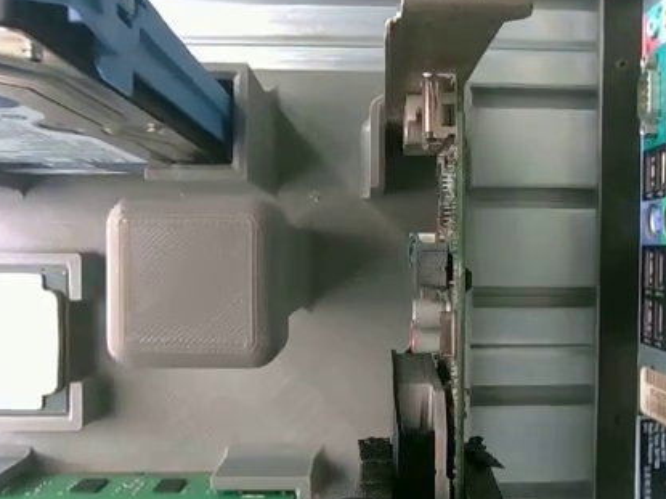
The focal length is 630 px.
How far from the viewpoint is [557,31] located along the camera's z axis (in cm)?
24.9

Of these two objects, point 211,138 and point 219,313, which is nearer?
point 219,313

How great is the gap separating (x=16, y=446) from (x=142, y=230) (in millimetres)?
185

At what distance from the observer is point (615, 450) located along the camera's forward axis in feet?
0.757

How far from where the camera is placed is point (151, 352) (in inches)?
4.32

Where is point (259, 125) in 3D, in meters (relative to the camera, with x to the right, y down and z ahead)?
(-0.025, -0.043, 0.227)

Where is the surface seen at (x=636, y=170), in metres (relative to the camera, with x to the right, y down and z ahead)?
(0.114, -0.030, 0.228)

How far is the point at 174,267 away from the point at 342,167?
0.148 meters

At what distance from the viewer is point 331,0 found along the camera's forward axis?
0.255 m

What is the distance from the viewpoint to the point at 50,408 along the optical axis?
24.0 centimetres

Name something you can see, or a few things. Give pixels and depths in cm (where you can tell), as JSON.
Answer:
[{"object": "tray", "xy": [190, 278], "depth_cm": 10.9}, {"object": "gpu", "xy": [437, 278]}]

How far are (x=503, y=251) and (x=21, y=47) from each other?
188mm

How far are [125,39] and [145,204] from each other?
0.038 metres

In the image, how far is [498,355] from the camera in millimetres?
249

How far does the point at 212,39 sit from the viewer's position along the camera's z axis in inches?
10.17

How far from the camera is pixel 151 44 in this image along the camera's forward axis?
142mm

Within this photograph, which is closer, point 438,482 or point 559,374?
point 438,482
